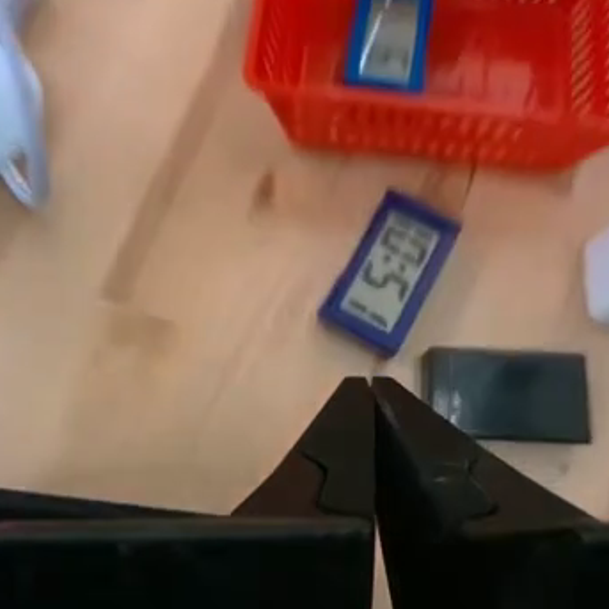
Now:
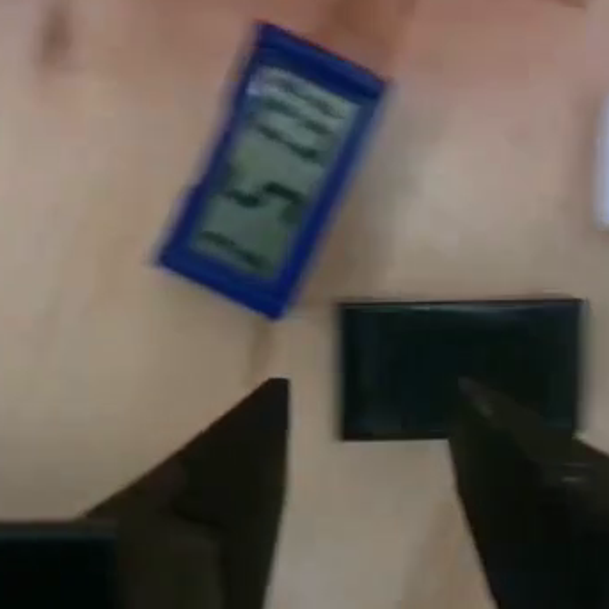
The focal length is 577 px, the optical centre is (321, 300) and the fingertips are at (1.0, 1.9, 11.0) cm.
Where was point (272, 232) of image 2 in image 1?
[389, 303]
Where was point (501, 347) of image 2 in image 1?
[534, 380]
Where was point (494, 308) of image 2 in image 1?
[527, 355]
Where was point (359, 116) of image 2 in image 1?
[442, 240]
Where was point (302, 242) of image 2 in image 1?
[406, 311]
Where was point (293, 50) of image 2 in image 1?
[407, 203]
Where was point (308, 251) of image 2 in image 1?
[410, 315]
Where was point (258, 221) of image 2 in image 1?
[381, 296]
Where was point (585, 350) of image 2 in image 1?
[589, 387]
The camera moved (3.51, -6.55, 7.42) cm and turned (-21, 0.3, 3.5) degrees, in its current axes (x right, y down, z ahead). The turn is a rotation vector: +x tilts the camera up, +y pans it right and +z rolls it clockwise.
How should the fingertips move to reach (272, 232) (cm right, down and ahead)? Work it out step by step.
Match in image 1: (389, 303)
Lens distortion: small
With the camera's turn undone = (389, 303) rotated by (21, -0.3, -3.5) degrees = (384, 78)
Disparity in y = 78 - 232 = -154 px
Pixels from centre = 78 - 300 = -222 px
Depth = (focal length * move down - pixels from centre * move ahead) / disparity = (577 * (-6.55) - (-222) * 7.42) / (-154) = (-3779.35 - (-1647.24)) / (-154) = -2132.11 / (-154) = 13.8 cm
Right of the camera = (x - centre x) * depth / focal length = (272 - 321) * 13.8 / 577 = -1.2 cm
Down from the camera = (y - centre y) * depth / focal length = (232 - 300) * 13.8 / 577 = -1.6 cm
From the fingertips = (right, down, depth) - fingertips = (-1.2, -1.6, 13.8) - (1.0, 1.9, 11.0) = (-2.2, -3.5, 2.8) cm
Would closing now pinch that exact spot? no
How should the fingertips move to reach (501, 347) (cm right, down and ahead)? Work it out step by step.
Match in image 1: (534, 380)
Lens distortion: small
With the camera's turn undone = (534, 380) rotated by (21, -0.3, -3.5) degrees = (533, 152)
Disparity in y = 152 - 347 = -195 px
Pixels from centre = 152 - 300 = -148 px
Depth = (focal length * move down - pixels from centre * move ahead) / disparity = (577 * (-6.55) - (-148) * 7.42) / (-195) = (-3779.35 - (-1098.16)) / (-195) = -2681.19 / (-195) = 13.7 cm
Right of the camera = (x - centre x) * depth / focal length = (501 - 321) * 13.7 / 577 = 4.3 cm
Down from the camera = (y - centre y) * depth / focal length = (347 - 300) * 13.7 / 577 = 1.1 cm
From the fingertips = (right, down, depth) - fingertips = (4.3, 1.1, 13.7) - (1.0, 1.9, 11.0) = (3.3, -0.8, 2.7) cm
Would closing now pinch that exact spot? no
